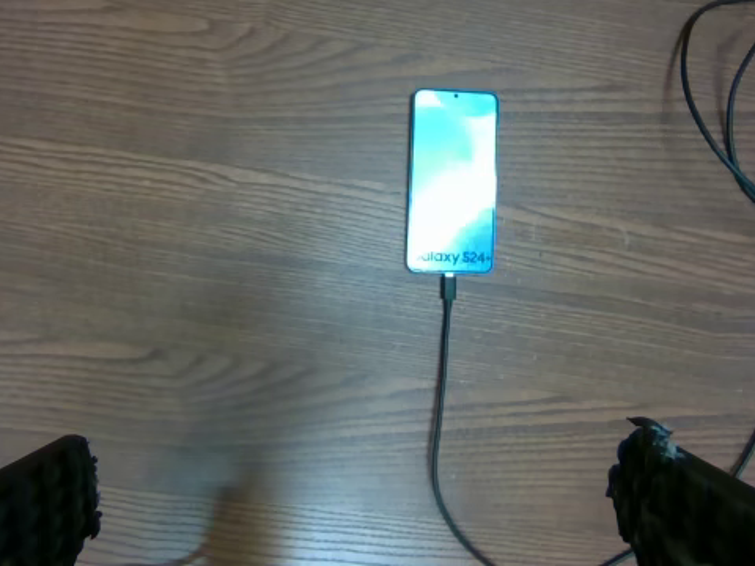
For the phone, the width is 7.5cm.
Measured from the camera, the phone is 43.9cm away.
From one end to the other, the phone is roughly 15.6cm.
